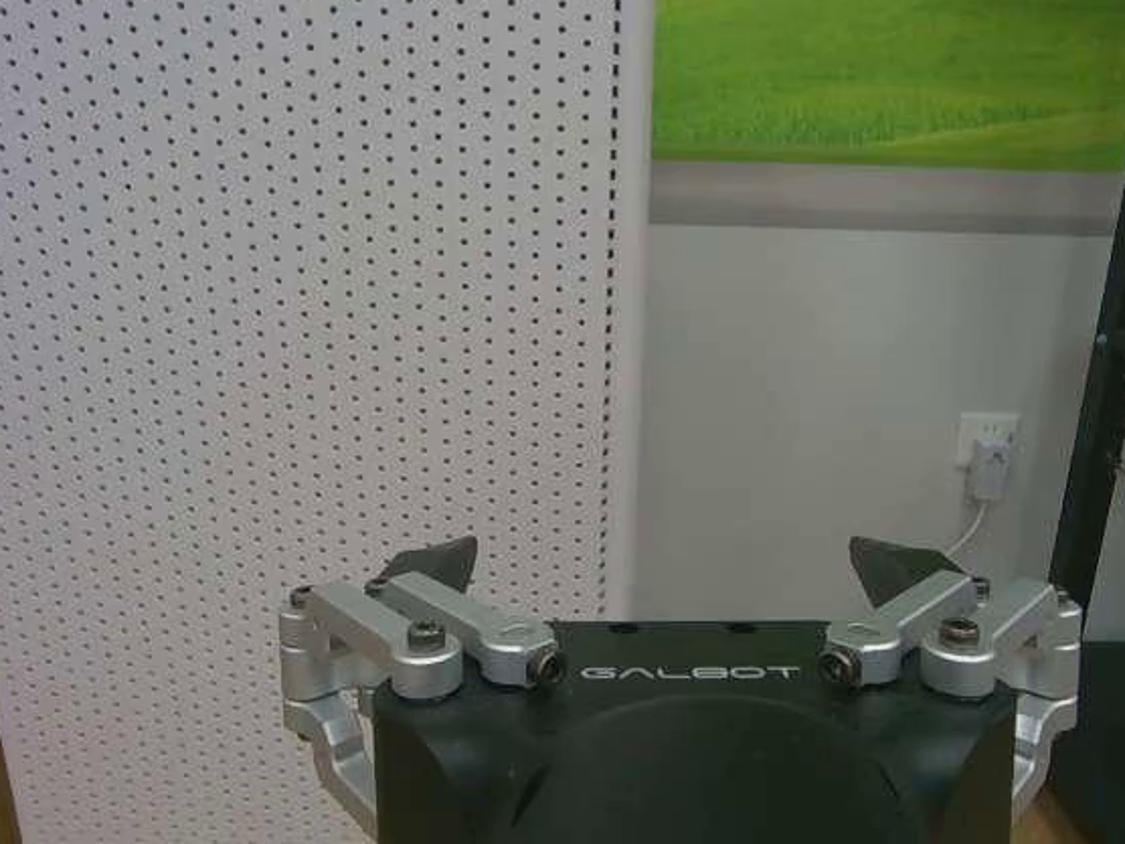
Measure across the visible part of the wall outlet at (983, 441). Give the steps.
Real span ≈ 7.8 cm
Endpoints: (958, 441), (1014, 441)
Span in the image = 1014 − 958 = 56 px
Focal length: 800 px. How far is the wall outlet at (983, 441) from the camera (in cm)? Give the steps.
Depth = focal length × real span ÷ span in the image = 800 × 7.8 ÷ 56 = 111.4 cm
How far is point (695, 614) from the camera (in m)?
1.238
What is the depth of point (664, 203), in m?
1.049
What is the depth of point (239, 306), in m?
0.583
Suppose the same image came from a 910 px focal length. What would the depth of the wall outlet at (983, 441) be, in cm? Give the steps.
Depth = focal length × real span ÷ span in the image = 910 × 7.8 ÷ 56 = 126.8 cm
